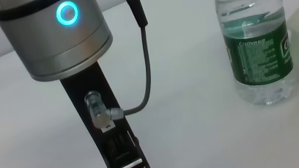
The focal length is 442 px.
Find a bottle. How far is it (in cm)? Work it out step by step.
Pixel: (254, 14)
Endpoints: (218, 21), (283, 4)
Size in the image = sqrt((283 - 218)^2 + (21 - 4)^2) = 67 px
True size: about 5.9 cm
Depth = focal length * true size / size in the image = 442 * 5.9 / 67 = 38.9 cm
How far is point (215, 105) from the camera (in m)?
0.474
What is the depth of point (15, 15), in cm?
25.0
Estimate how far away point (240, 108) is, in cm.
45.7
